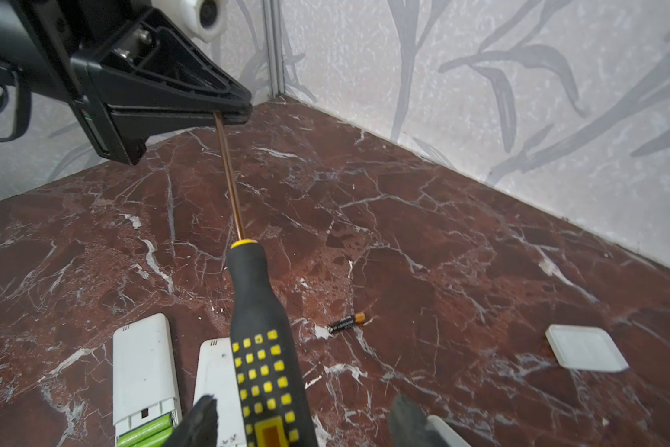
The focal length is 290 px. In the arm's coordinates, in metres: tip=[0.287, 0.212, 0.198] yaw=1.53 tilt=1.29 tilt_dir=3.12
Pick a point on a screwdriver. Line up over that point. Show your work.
Screwdriver: at (261, 366)
Going straight down, the gripper lands at: (296, 412)
Offset right in the image ≈ -0.012 m
Offset up in the image ≈ 0.013 m
Image right, in the arm's axes = (cos(yaw), sin(yaw)) = (cos(1.53), sin(1.53)) = (0.041, 0.999)
Image up, in the arm's axes = (-sin(yaw), cos(yaw)) = (-0.999, 0.041)
Move = offset right · image right + offset up · image up = -0.012 · (0.041, 0.999) + 0.013 · (-0.999, 0.041) = (-0.013, -0.011) m
Target = tip + move = (0.287, 0.212) + (-0.013, -0.011) = (0.274, 0.201) m
Distance to move = √((-0.013)² + (-0.011)²) = 0.017 m
Lined up to begin with (within 0.02 m)? 0.017 < 0.02, so yes
